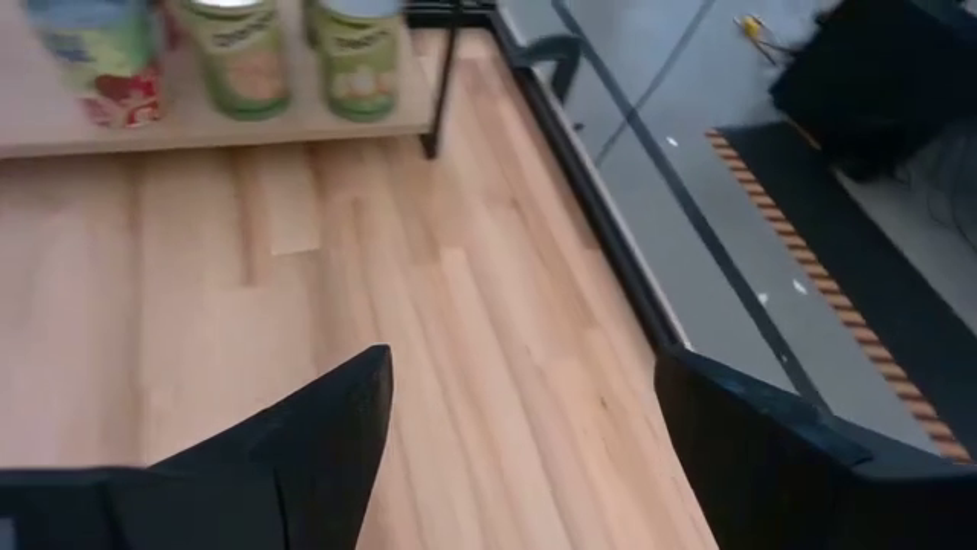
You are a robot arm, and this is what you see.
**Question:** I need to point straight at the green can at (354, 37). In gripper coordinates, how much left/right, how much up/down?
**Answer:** left: 11.0 centimetres / up: 9.6 centimetres

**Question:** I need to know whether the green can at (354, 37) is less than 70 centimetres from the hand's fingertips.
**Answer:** yes

